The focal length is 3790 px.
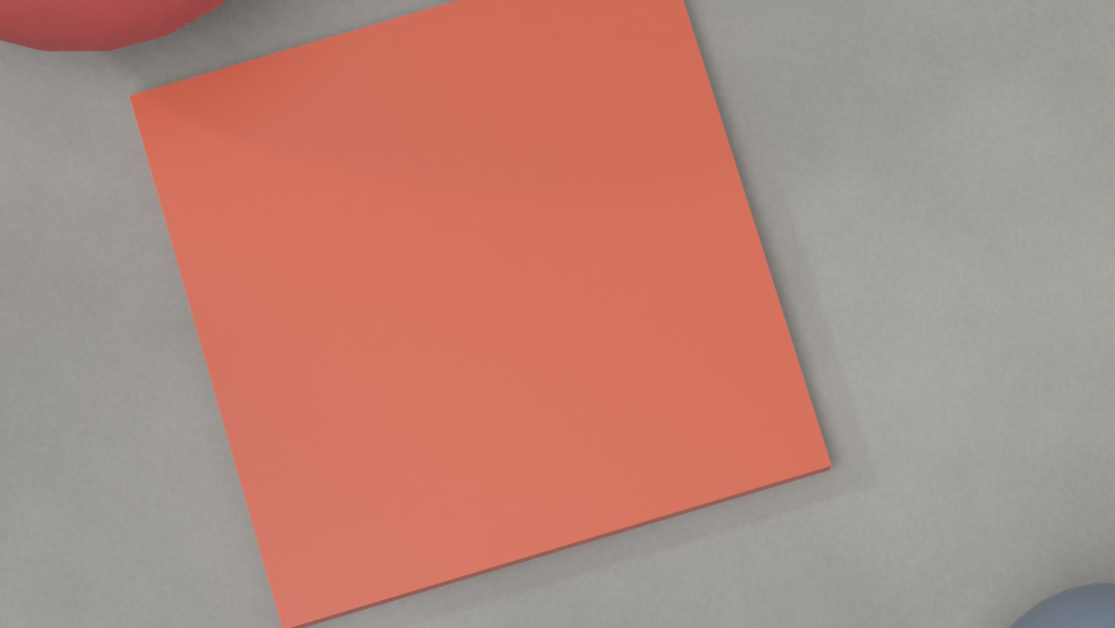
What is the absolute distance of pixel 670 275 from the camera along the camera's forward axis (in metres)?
0.583

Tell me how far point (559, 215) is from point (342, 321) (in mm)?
37

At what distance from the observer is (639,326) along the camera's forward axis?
581mm

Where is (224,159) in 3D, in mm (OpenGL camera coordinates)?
(-52, 24, -587)

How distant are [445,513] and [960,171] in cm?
9.7

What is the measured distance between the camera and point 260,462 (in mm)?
577

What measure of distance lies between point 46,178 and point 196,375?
0.129 ft

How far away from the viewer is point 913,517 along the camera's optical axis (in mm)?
580

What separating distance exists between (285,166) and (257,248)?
14mm

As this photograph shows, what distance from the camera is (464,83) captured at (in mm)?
589

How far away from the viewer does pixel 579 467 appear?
0.577m

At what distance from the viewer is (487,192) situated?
58.5 cm

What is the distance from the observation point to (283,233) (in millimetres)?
584

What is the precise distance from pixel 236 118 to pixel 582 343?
2.53 inches

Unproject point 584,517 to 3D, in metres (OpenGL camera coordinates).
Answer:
(0.004, -0.031, -0.575)

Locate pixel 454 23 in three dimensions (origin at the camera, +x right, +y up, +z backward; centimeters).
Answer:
(-1.6, 4.5, -59.1)

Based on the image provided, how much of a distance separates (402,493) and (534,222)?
0.153ft

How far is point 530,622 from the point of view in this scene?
22.71 inches
